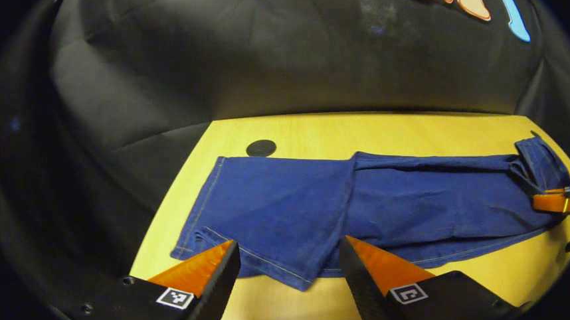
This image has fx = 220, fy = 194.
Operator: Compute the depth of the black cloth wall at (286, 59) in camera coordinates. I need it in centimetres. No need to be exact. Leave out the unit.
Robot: 34
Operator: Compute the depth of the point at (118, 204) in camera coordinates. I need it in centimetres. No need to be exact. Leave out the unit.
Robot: 47
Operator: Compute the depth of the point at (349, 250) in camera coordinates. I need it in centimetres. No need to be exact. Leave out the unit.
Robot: 13
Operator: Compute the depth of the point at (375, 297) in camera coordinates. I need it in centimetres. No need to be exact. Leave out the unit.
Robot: 7
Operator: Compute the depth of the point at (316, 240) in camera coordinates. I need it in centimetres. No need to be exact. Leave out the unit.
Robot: 21
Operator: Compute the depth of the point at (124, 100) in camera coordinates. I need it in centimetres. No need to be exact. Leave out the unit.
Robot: 35
